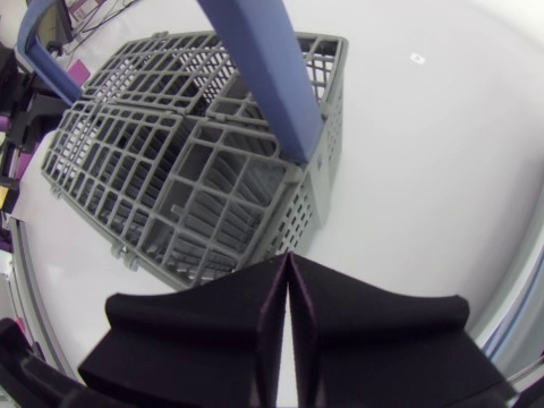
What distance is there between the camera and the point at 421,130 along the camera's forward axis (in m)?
0.212

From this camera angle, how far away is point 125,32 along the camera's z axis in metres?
0.479

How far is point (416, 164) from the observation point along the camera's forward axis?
20.3 cm

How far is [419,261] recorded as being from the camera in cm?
17.8

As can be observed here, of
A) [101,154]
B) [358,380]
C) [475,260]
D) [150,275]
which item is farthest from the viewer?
[150,275]

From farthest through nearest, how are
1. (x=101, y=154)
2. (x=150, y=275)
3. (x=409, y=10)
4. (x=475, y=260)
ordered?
(x=409, y=10)
(x=150, y=275)
(x=475, y=260)
(x=101, y=154)

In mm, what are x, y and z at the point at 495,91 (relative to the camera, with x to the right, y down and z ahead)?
(269, -134, 201)

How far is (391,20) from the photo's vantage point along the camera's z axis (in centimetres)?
27.2

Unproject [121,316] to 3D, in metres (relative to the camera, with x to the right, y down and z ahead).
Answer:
(-0.029, 0.022, 0.040)

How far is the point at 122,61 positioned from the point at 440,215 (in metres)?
0.296

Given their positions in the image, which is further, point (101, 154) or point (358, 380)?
point (101, 154)

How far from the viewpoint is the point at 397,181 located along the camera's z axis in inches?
7.99

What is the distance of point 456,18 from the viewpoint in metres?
0.251

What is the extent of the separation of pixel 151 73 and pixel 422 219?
233 millimetres

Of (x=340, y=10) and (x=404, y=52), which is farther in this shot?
(x=340, y=10)

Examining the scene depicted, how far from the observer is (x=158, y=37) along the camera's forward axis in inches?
6.51

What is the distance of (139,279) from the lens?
234 millimetres

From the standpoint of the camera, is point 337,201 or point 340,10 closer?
point 337,201

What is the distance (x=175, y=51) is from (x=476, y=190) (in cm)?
27.3

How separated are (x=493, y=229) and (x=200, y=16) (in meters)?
0.561

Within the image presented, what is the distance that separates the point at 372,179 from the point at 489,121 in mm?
161

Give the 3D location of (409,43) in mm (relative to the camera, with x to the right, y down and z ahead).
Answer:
(175, -207, 250)

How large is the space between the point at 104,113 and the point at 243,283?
0.514ft
